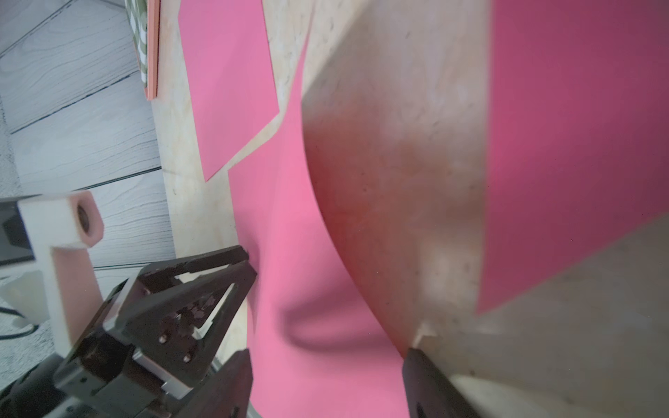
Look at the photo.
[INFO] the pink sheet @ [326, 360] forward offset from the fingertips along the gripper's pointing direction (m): 0.03
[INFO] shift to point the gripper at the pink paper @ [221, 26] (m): left 0.09 and up 0.13
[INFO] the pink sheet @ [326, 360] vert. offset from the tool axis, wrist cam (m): down 0.04
